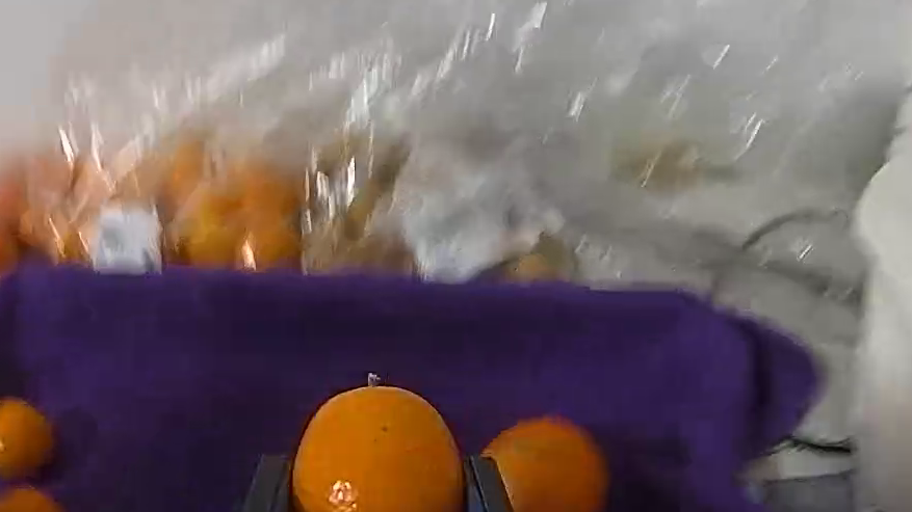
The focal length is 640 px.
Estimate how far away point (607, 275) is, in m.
0.235
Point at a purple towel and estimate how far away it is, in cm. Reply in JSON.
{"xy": [182, 377], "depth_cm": 27.1}
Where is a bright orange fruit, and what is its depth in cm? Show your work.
Location: (378, 466)
Edges: (293, 492), (461, 473)
Size in pixels = √((461 - 293)² + (492 - 473)²) = 169 px
Physical size ≈ 2.9 cm
Distance from the camera = focal length × physical size / size in pixels = 640 × 2.9 / 169 = 11.0 cm
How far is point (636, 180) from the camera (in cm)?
26.7
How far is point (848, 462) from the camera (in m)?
0.181
